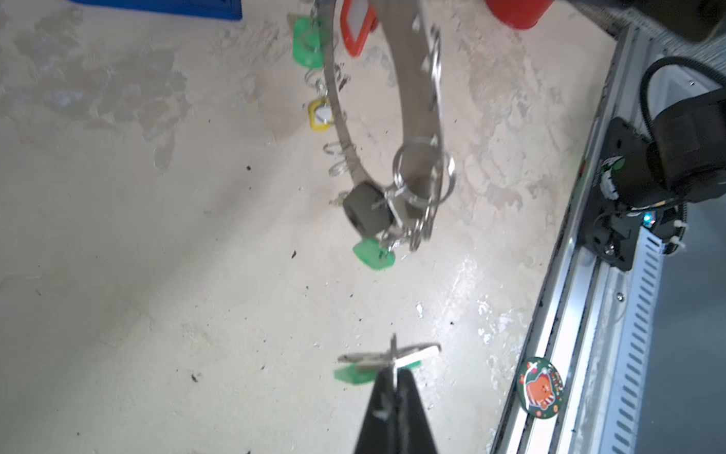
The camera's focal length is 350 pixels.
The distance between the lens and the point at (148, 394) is 11 inches.
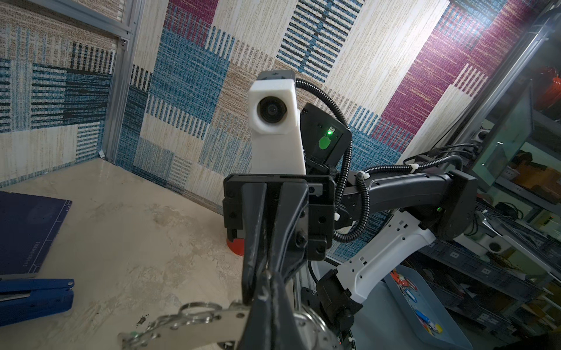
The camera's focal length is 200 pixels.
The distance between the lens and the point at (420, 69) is 22 inches.
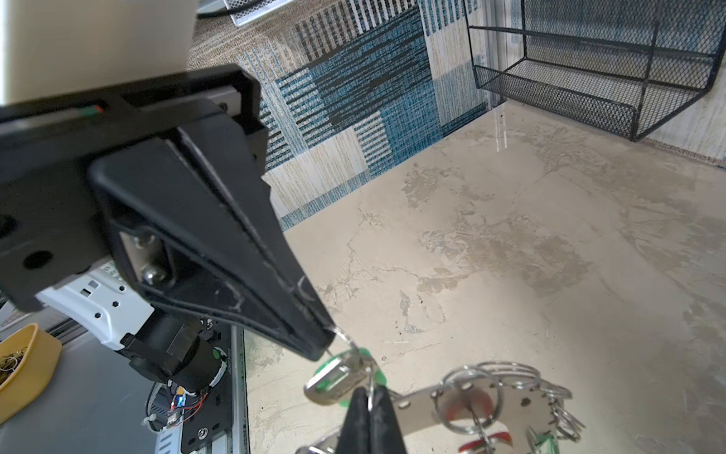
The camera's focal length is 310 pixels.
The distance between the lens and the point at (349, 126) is 27 inches.
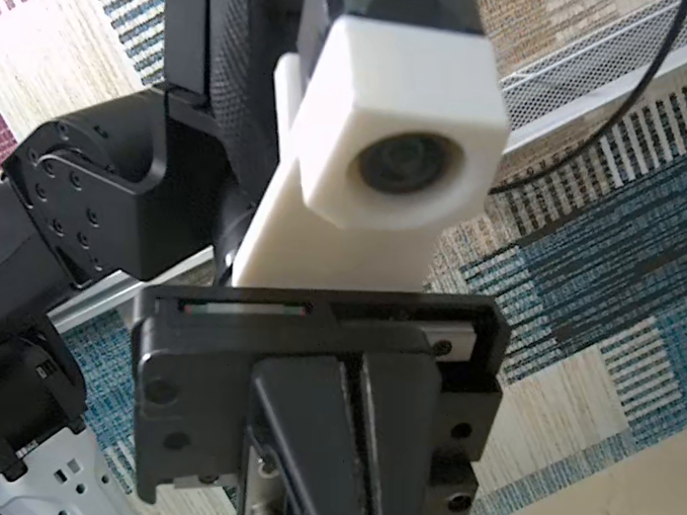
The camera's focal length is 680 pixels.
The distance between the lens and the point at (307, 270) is 7 inches.
